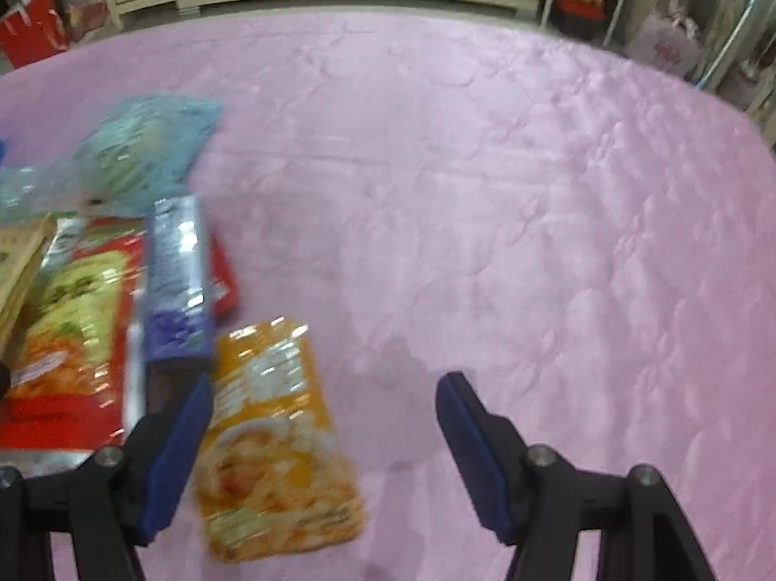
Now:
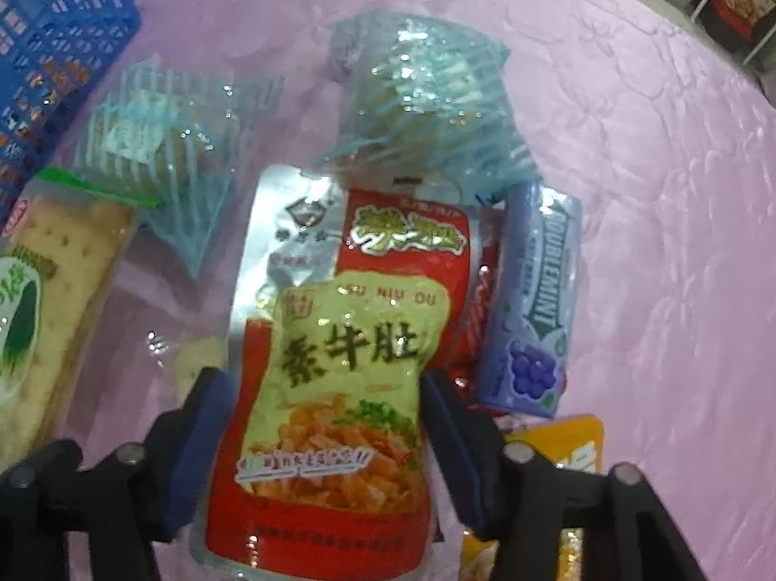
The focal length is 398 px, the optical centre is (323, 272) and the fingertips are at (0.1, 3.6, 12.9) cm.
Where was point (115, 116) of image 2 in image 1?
out of view
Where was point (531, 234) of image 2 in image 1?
[156, 232]
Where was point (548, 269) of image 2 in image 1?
[168, 252]
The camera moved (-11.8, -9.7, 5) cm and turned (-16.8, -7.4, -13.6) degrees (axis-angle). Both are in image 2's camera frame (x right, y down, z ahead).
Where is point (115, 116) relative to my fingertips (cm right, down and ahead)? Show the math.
Same point in image 1: out of view, so can't triangulate
Depth by eye ≈ 12.6 cm
Right of the camera ≈ -7.8 cm
Down from the camera ≈ -5.8 cm
Offset = (right, down, depth) - fingertips = (-7.8, -5.8, 12.6) - (0.1, 3.6, 12.9) = (-7.9, -9.4, -0.3) cm
Between the fingers? no
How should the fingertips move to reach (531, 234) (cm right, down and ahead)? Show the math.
Same point in image 1: (156, 232)
Lens distortion: too large to triangulate
Depth by eye ≈ 11.6 cm
Right of the camera ≈ 6.7 cm
Down from the camera ≈ -1.2 cm
Offset = (right, down, depth) - fingertips = (6.7, -1.2, 11.6) - (0.1, 3.6, 12.9) = (6.6, -4.8, -1.3) cm
Between the fingers? no
